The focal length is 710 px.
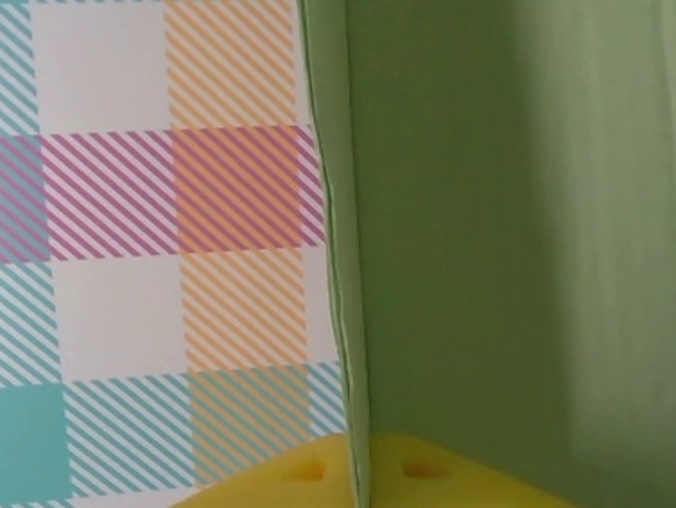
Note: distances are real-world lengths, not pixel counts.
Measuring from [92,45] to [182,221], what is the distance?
13.4cm

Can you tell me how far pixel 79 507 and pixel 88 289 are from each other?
161mm

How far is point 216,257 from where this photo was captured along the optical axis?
50.7cm

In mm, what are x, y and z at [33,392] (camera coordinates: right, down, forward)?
(-215, 97, 511)

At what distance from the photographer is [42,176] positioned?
486 millimetres

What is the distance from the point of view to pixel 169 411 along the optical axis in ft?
1.716

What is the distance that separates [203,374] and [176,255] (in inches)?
3.50

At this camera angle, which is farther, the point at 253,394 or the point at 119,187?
the point at 253,394

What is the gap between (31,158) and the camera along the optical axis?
48.3cm

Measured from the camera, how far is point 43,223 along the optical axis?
491 millimetres

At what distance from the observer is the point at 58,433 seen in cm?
51.8

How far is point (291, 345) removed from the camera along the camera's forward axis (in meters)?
0.523

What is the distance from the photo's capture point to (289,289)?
516mm

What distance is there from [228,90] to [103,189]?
4.36 inches

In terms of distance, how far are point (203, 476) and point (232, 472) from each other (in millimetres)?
21

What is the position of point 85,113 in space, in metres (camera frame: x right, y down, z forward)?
(-0.173, -0.096, 0.482)

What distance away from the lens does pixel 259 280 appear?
1.682 ft

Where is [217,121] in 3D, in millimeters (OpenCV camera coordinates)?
(-84, -93, 491)

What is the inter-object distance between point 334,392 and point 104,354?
168mm
